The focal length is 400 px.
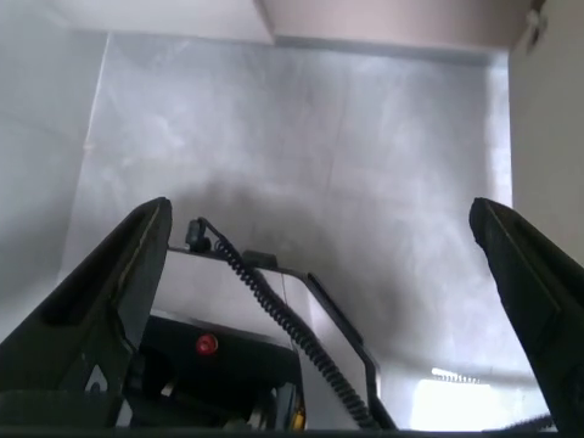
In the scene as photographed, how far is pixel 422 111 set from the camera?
73.7 centimetres

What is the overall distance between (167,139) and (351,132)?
0.390m

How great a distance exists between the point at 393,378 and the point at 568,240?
1.404 ft

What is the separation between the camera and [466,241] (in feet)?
2.317

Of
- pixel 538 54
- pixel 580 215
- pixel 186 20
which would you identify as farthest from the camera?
pixel 186 20

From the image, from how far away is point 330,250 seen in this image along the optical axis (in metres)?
0.760

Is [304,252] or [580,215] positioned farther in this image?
[304,252]

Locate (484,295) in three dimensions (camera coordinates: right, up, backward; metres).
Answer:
(0.340, -0.134, -0.696)

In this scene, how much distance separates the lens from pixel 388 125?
0.750 meters

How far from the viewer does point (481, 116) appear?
713mm

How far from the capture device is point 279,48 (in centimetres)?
80.1

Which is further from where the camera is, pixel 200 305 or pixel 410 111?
pixel 410 111

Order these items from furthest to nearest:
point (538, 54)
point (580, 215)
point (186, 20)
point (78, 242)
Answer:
point (78, 242) → point (186, 20) → point (538, 54) → point (580, 215)

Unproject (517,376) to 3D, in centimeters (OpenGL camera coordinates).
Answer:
(39.0, -27.2, -68.0)

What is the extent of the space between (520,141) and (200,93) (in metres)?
0.608

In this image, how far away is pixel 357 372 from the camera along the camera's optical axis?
0.507m

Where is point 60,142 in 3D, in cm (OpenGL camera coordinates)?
(-48.1, 15.8, -82.5)

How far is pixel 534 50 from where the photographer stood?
0.509 m

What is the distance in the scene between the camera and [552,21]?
1.507 feet

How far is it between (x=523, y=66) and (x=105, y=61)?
82.4 cm

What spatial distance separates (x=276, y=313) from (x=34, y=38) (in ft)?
2.192

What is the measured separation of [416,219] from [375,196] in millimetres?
86
